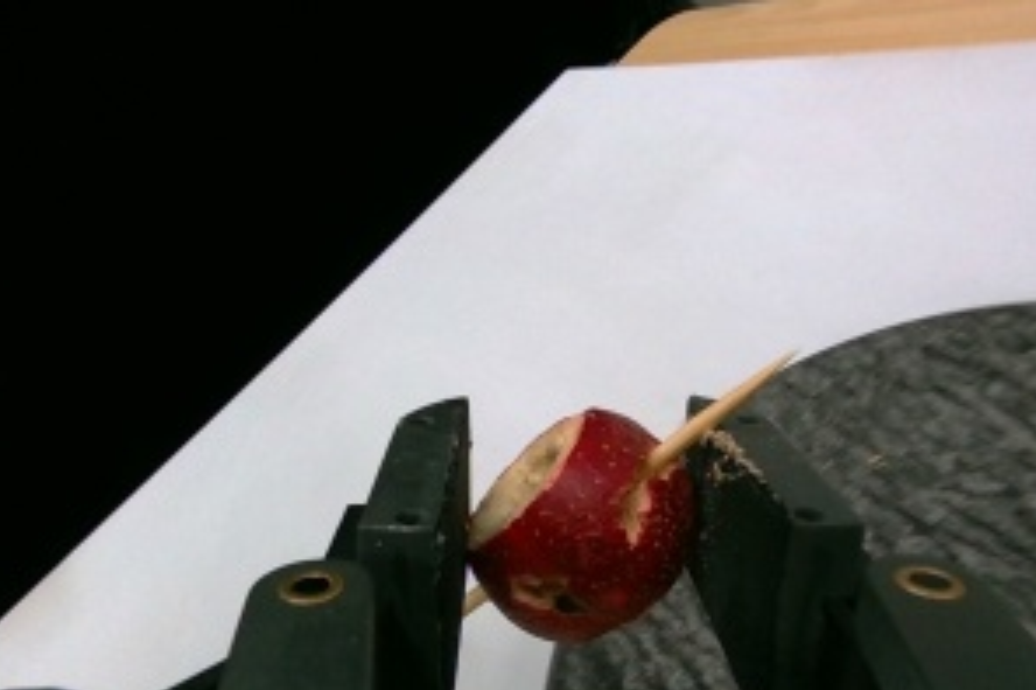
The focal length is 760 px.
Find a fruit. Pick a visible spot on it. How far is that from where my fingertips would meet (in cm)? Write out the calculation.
Where the fingertips would meet: pixel (586, 478), depth ≈ 11.2 cm
Fruit: pixel (582, 523), depth ≈ 8.9 cm
Forward = object depth - fingertip depth = 8.9 - 11.2 = -2.3 cm
Right of the fingertips ≈ -0.2 cm
Down from the fingertips ≈ 0.4 cm
Distance = √(forward² + right² + down²) = √((-2.3)² + (-0.2)² + 0.4²) = 2.3 cm
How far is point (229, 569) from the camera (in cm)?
35.2
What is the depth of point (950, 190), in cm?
27.3
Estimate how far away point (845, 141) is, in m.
0.322
